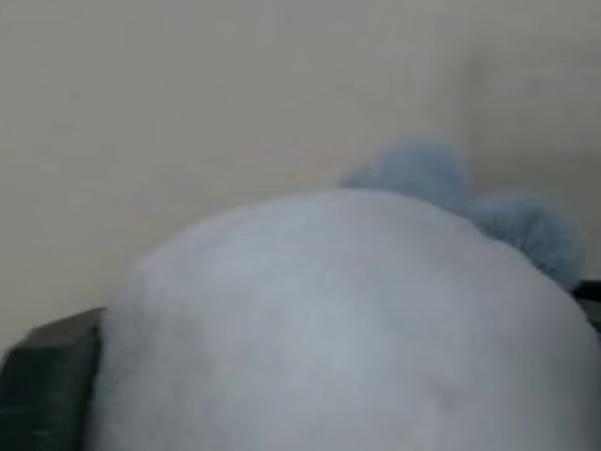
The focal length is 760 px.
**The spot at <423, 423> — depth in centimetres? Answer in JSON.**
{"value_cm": 6.7}

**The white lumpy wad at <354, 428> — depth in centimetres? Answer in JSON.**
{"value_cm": 6.6}

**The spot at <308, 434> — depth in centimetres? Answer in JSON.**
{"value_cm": 6.6}

